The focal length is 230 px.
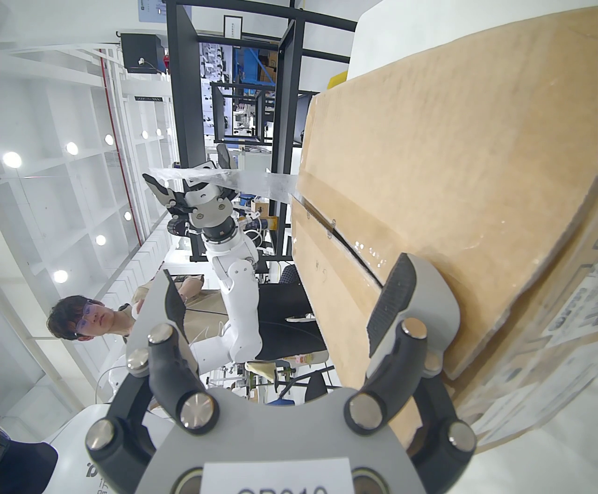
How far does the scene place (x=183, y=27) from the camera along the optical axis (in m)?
0.613

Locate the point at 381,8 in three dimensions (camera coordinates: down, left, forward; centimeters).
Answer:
(-44.9, -16.6, 37.7)

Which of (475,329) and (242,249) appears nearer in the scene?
(475,329)

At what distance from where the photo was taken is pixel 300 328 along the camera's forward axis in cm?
89.2

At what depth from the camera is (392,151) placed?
0.423 ft

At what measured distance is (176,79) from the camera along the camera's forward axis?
621mm

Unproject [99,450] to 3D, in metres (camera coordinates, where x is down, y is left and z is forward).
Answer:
(0.054, 0.052, 0.056)

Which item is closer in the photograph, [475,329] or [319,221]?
[475,329]

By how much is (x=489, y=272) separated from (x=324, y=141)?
0.205 meters

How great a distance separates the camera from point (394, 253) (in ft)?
0.424

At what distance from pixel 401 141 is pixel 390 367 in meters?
0.116

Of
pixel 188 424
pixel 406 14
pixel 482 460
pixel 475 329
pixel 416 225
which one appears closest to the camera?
pixel 188 424

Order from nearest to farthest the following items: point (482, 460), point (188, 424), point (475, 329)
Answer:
point (188, 424) < point (475, 329) < point (482, 460)

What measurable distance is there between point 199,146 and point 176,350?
94.3 centimetres

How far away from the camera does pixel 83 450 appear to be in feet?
1.107

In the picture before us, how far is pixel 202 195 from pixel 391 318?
0.350m

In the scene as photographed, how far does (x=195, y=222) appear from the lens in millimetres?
371

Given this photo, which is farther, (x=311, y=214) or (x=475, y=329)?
(x=311, y=214)

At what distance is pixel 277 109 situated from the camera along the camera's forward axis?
3.075 feet

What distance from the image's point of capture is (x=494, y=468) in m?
0.206

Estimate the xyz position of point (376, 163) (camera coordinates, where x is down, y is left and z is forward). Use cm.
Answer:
(-5.5, -5.4, 14.3)

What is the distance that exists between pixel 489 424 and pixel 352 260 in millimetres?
126

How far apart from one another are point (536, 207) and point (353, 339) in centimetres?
15.6
